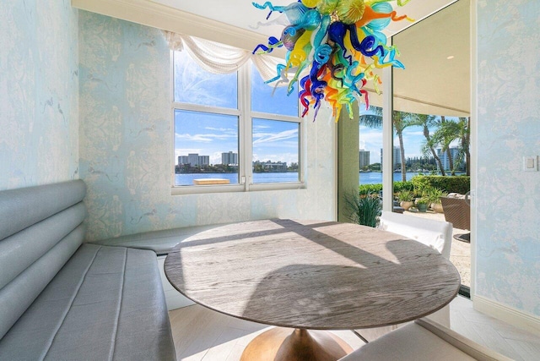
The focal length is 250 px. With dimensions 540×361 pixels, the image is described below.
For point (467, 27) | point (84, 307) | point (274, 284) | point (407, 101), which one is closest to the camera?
point (274, 284)

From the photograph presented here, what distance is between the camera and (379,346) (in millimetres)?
907

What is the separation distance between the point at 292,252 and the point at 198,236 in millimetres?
562

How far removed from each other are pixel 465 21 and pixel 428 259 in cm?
227

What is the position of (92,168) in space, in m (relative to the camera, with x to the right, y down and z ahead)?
(-1.58, -0.10, 2.26)

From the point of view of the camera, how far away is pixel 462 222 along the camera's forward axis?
223 centimetres

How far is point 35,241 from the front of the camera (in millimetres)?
1134

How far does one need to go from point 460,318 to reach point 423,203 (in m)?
1.06

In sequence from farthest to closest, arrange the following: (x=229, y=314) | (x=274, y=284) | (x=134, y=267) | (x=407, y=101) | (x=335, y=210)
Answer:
1. (x=335, y=210)
2. (x=407, y=101)
3. (x=134, y=267)
4. (x=274, y=284)
5. (x=229, y=314)

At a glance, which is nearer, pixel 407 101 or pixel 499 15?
pixel 499 15

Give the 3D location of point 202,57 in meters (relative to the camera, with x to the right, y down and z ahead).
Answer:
(-0.70, -1.28, 2.65)

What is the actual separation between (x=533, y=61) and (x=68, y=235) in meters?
3.28

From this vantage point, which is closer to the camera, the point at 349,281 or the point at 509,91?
the point at 349,281

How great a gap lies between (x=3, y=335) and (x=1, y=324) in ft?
0.26

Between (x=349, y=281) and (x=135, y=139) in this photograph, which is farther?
(x=135, y=139)

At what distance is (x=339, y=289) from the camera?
2.67 ft

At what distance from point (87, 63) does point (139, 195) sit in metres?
1.23

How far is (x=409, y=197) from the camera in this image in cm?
274

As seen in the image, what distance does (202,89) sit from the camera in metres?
2.84

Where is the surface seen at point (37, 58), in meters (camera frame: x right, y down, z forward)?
(-1.28, -0.67, 1.40)

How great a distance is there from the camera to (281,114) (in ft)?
11.0

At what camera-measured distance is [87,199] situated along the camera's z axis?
226 cm

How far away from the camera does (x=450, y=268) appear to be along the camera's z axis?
97 cm
